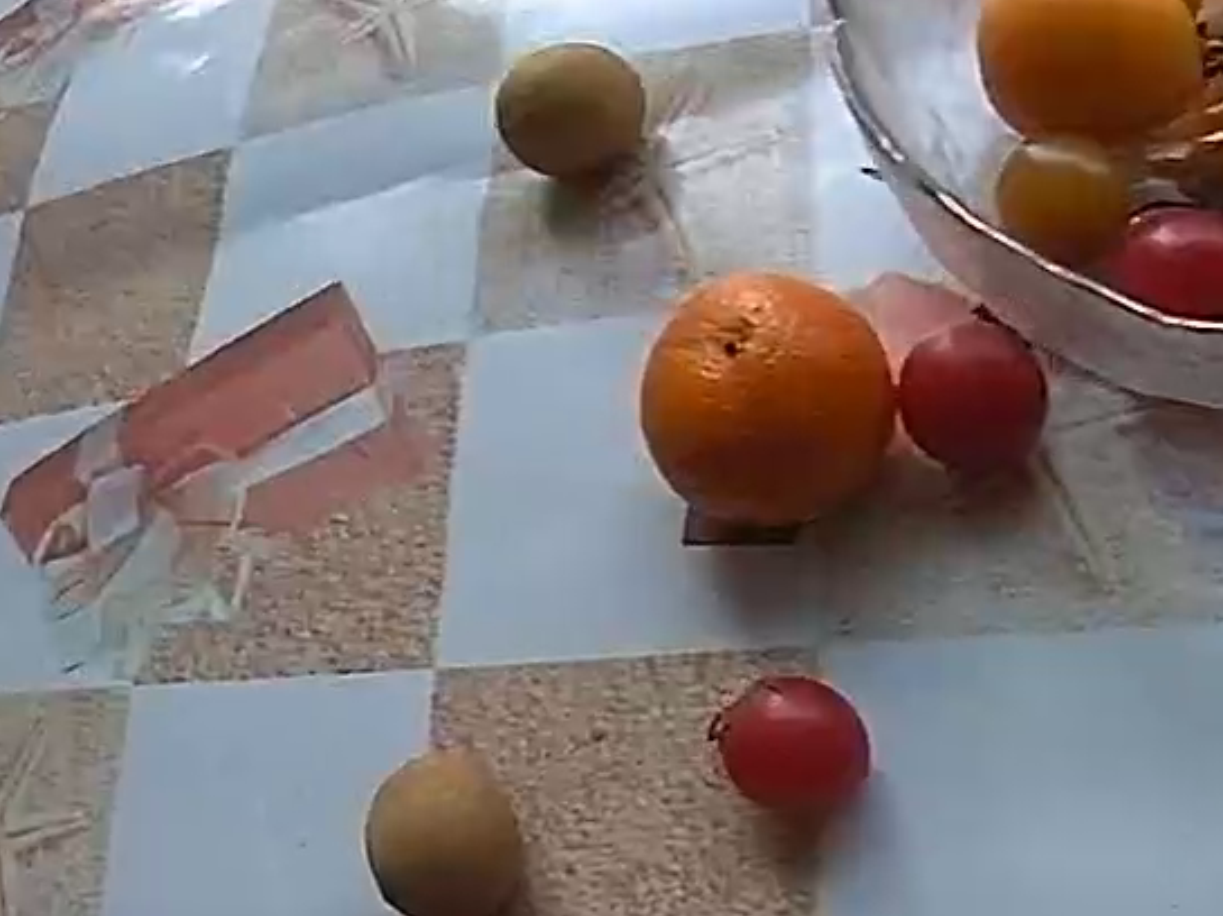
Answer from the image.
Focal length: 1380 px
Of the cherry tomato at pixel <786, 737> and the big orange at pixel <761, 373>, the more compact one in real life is the cherry tomato.
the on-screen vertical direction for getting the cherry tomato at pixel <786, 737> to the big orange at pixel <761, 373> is up
